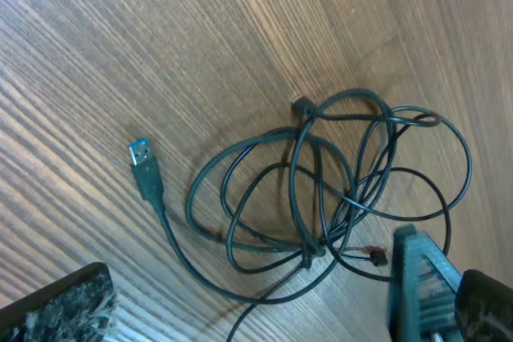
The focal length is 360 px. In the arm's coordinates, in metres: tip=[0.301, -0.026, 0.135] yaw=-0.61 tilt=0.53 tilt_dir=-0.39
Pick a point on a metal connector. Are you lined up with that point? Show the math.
Metal connector: pixel (139, 147)
Where the gripper would land: (163, 139)
Gap right in the picture ≈ -0.015 m
Gap up in the picture ≈ -0.003 m
Picture right, in the arm's axes = (cos(yaw), sin(yaw)) = (cos(-0.61), sin(-0.61)) = (0.820, -0.573)
Picture up, in the arm's axes = (-sin(yaw), cos(yaw)) = (0.573, 0.820)
Move = gap right × picture right + gap up × picture up = -0.015 × (0.820, -0.573) + (-0.003) × (0.573, 0.820) = (-0.014, 0.006) m
Goal = tip + move = (0.301, -0.026) + (-0.014, 0.006) = (0.287, -0.020) m
Length of the move = √((-0.014)² + 0.006²) = 0.015 m
Lined up (within 0.02 m)? 0.015 < 0.02, so yes
